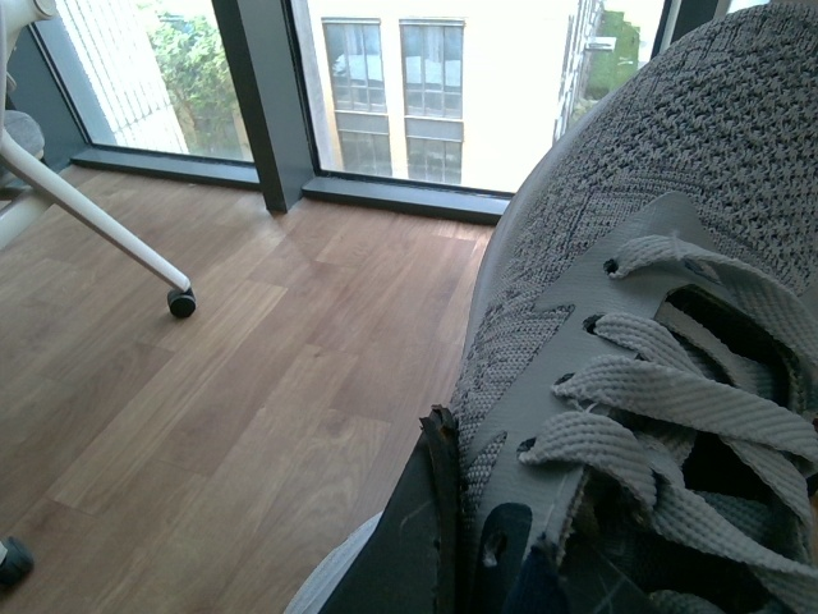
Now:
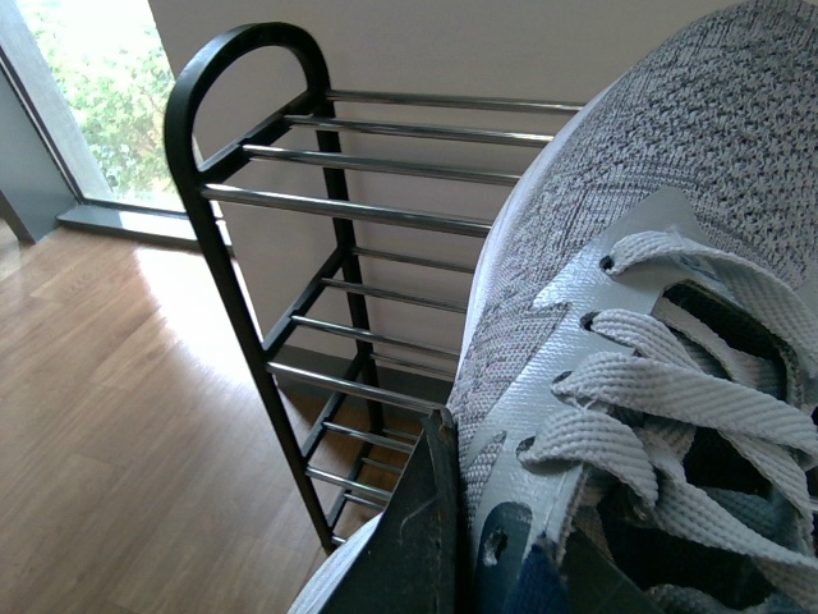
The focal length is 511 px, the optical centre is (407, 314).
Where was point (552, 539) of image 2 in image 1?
on the gripper
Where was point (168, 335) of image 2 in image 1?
hidden
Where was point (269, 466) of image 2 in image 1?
hidden
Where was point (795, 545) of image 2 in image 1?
on the gripper
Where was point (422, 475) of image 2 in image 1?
on the gripper
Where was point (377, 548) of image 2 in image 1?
on the gripper
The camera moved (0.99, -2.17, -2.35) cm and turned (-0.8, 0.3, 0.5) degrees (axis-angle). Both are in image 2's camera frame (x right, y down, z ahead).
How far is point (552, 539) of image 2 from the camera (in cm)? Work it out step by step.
Same point in image 1: it moves with the camera, so can't triangulate
Estimated depth ≈ 6.3 cm
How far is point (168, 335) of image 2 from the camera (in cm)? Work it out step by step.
Same point in image 1: hidden, so can't triangulate
Estimated depth ≈ 126.7 cm
